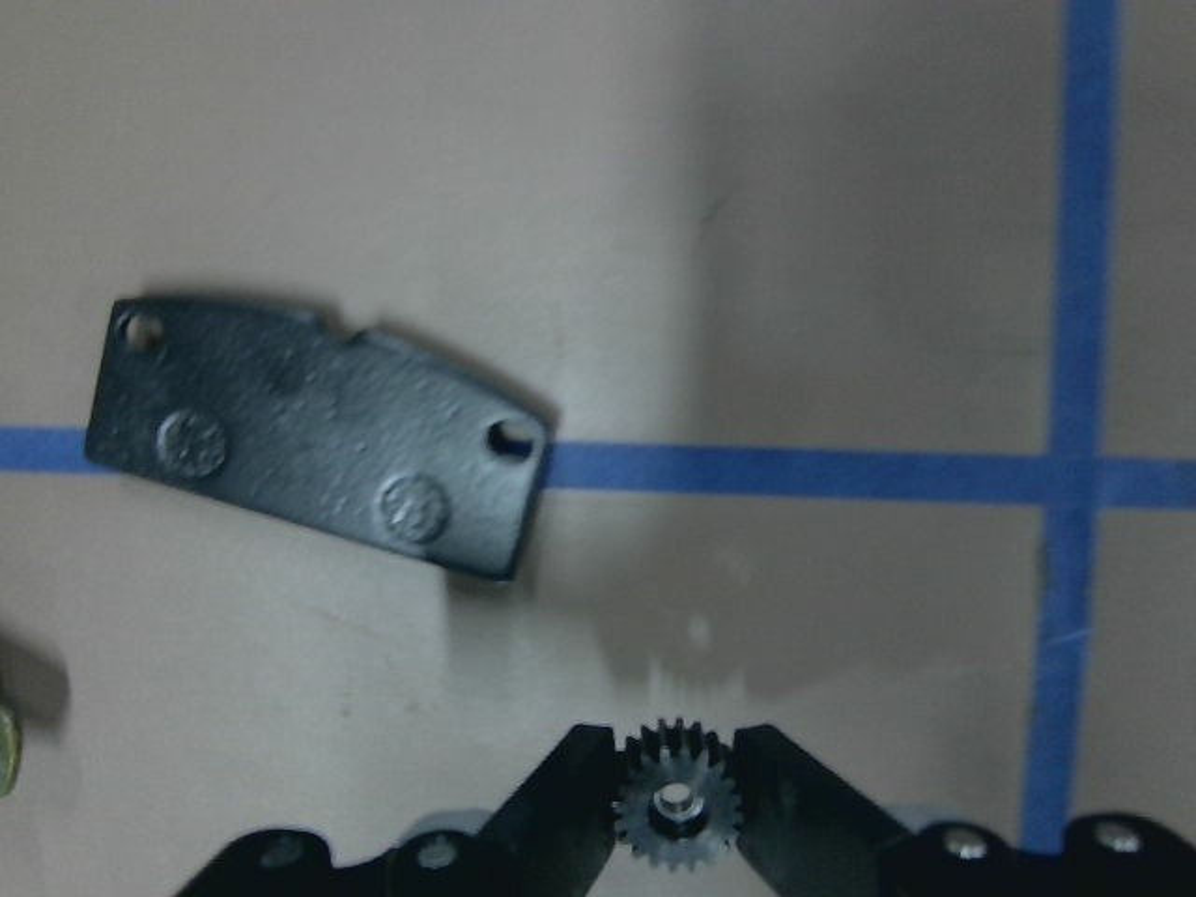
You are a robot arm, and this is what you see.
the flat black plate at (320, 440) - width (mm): 39
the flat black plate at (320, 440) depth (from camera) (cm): 17
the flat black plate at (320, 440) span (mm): 90
